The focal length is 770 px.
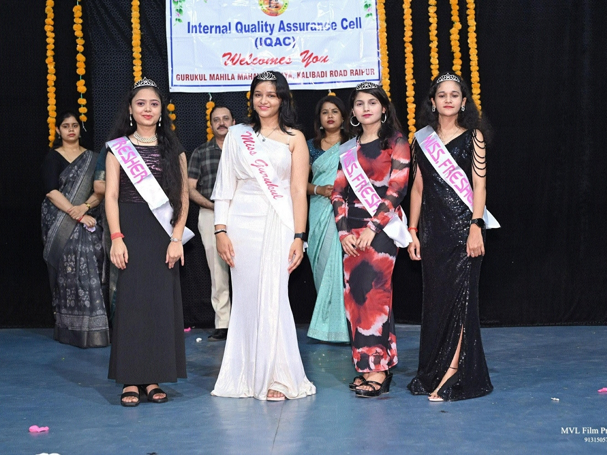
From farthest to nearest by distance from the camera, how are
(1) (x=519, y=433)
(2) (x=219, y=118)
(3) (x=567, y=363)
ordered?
(2) (x=219, y=118) > (3) (x=567, y=363) > (1) (x=519, y=433)

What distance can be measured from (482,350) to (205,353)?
1.86m

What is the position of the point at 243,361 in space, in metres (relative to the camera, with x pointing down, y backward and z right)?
(0.62, -3.57, -0.28)

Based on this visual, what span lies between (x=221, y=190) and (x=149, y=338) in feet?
2.44

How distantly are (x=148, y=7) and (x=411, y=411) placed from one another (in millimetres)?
3582

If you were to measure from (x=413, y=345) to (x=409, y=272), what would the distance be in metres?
0.83

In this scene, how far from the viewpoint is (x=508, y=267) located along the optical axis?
213 inches

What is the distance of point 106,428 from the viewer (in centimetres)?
305

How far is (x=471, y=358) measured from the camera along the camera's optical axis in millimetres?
3434

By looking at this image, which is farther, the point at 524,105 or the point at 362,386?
the point at 524,105

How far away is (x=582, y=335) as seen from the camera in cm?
500

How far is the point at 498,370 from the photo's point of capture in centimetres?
399

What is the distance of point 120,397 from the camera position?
3.52 meters

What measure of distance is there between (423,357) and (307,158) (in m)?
1.07

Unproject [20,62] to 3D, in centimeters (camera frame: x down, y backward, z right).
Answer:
(-120, -560, -205)

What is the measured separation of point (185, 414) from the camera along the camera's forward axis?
3.24 m

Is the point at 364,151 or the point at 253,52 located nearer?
the point at 364,151

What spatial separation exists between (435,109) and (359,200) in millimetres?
555

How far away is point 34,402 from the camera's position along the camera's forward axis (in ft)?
11.5

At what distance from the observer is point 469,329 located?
3.44m

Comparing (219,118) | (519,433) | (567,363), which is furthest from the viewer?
(219,118)

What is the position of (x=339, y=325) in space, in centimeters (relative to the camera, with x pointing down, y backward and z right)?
(62, -486, 23)

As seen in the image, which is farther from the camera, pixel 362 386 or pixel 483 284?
pixel 483 284
